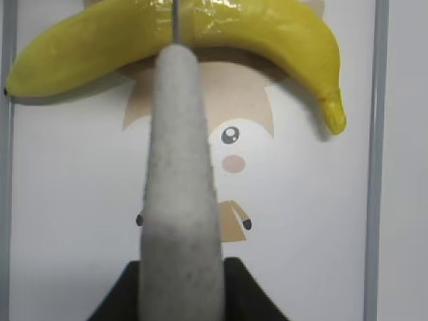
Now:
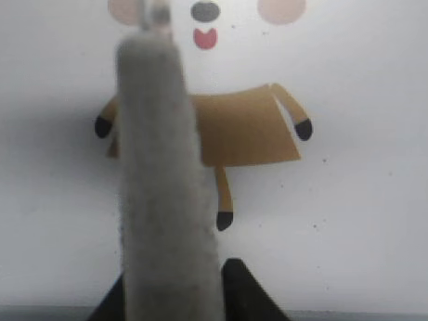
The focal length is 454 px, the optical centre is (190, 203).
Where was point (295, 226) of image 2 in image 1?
hidden
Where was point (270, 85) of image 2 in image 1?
[229, 201]
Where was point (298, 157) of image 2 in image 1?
[244, 238]
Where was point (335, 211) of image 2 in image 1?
[266, 270]
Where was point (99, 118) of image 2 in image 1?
[138, 215]
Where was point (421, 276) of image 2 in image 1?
[317, 310]
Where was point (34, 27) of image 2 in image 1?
[110, 169]
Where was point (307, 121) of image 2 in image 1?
[249, 220]
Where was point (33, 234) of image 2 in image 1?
[93, 282]
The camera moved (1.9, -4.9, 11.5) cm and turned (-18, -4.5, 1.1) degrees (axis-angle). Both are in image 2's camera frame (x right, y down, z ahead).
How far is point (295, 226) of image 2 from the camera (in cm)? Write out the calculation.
In image 1: hidden, so can't triangulate
Depth ≈ 15.3 cm
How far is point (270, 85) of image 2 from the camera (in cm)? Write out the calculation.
In image 1: (229, 201)
Lens distortion: small
Corrected for the turn = (229, 201) rotated by (18, 4.5, -1.1) degrees = (267, 51)
Parallax in y = 51 − 85 = -34 px
Pixels from centre = 51 − 203 = -152 px
Depth = (focal length × move down − pixels from centre × move ahead) ÷ parallax = (454 × (-4.9) − (-152) × 11.5) ÷ (-34) = (-2224.6 − (-1748)) ÷ (-34) = -476.6 ÷ (-34) = 14.0 cm
